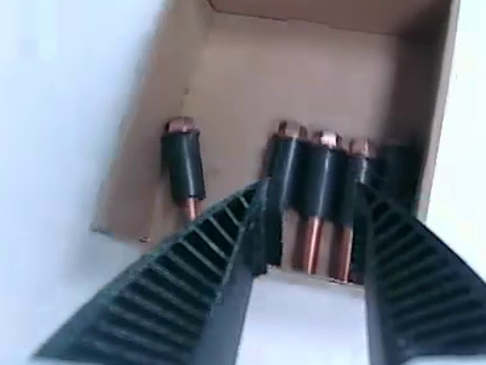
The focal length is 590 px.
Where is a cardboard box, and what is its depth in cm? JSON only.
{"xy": [260, 44], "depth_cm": 35.9}
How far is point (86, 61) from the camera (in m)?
0.373
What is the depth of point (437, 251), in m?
0.109
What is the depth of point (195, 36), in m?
0.355
